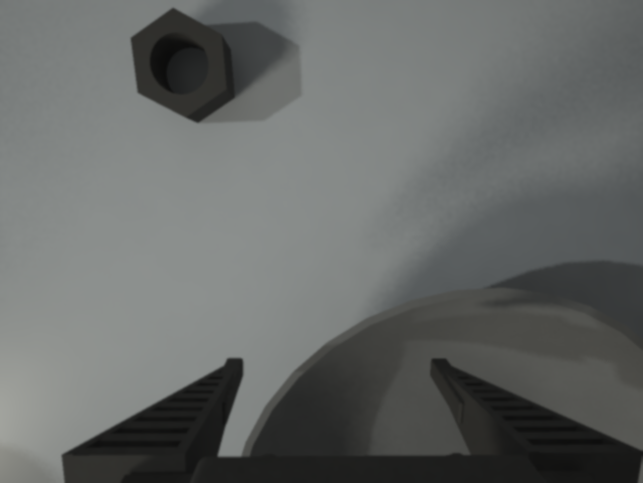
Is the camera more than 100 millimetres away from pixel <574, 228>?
Yes.
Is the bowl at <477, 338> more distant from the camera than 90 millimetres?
Yes.
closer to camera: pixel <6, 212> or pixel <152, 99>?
Pixel <152, 99>.
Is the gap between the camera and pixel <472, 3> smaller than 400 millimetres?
Yes.
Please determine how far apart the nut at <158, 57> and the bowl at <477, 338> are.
173 millimetres.
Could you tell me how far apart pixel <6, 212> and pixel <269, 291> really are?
115 millimetres.
